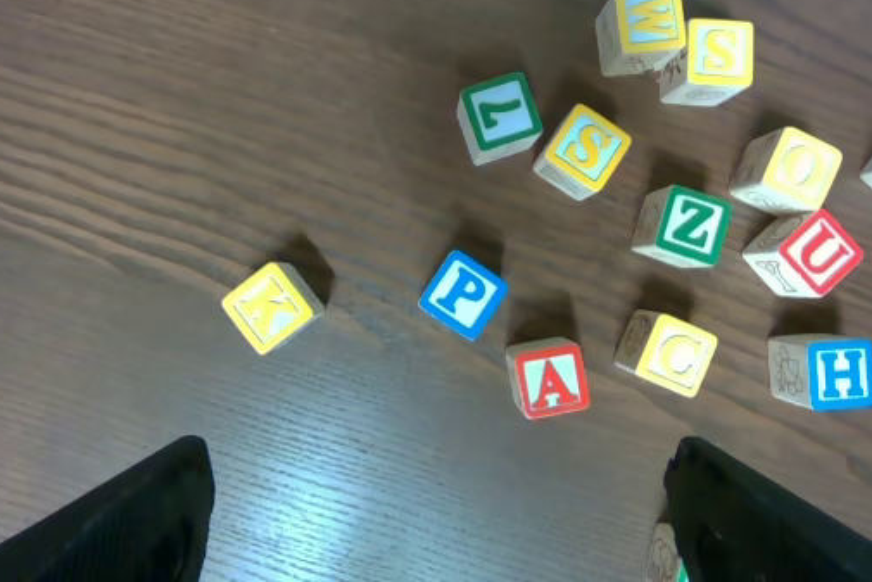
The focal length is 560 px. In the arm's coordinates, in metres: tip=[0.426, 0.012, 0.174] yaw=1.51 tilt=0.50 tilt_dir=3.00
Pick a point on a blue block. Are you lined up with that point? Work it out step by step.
Blue block: at (840, 358)
Spot straight below the gripper: (417, 357)
Error right in the image ≈ 0.189 m
Error up in the image ≈ 0.003 m
Image right, in the arm's axes = (cos(yaw), sin(yaw)) = (cos(1.51), sin(1.51)) = (0.061, 0.998)
Image up, in the arm's axes = (-sin(yaw), cos(yaw)) = (-0.998, 0.061)
Move = error right * image right + error up * image up = 0.189 * (0.061, 0.998) + 0.003 * (-0.998, 0.061) = (0.009, 0.189) m
New position = tip + move = (0.426, 0.012) + (0.009, 0.189) = (0.435, 0.201) m
Distance to move = sqrt(0.009^2 + 0.189^2) = 0.189 m
Lined up (within 0.02 m)? 0.189 >= 0.02, so no
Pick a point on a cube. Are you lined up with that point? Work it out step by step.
Cube: at (591, 142)
Spot straight below the gripper: (417, 357)
Error right in the image ≈ 0.076 m
Error up in the image ≈ 0.099 m
Image right, in the arm's axes = (cos(yaw), sin(yaw)) = (cos(1.51), sin(1.51)) = (0.061, 0.998)
Image up, in the arm's axes = (-sin(yaw), cos(yaw)) = (-0.998, 0.061)
Move = error right * image right + error up * image up = 0.076 * (0.061, 0.998) + 0.099 * (-0.998, 0.061) = (-0.094, 0.082) m
New position = tip + move = (0.426, 0.012) + (-0.094, 0.082) = (0.332, 0.094) m
Distance to move = sqrt((-0.094)^2 + 0.082^2) = 0.125 m
Lined up (within 0.02 m)? 0.125 >= 0.02, so no
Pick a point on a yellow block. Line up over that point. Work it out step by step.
Yellow block: at (676, 360)
Spot straight below the gripper: (417, 357)
Error right in the image ≈ 0.114 m
Error up in the image ≈ 0.002 m
Image right, in the arm's axes = (cos(yaw), sin(yaw)) = (cos(1.51), sin(1.51)) = (0.061, 0.998)
Image up, in the arm's axes = (-sin(yaw), cos(yaw)) = (-0.998, 0.061)
Move = error right * image right + error up * image up = 0.114 * (0.061, 0.998) + 0.002 * (-0.998, 0.061) = (0.005, 0.114) m
New position = tip + move = (0.426, 0.012) + (0.005, 0.114) = (0.431, 0.126) m
Distance to move = sqrt(0.005^2 + 0.114^2) = 0.114 m
Lined up before moving (within 0.02 m)? 0.114 >= 0.02, so no
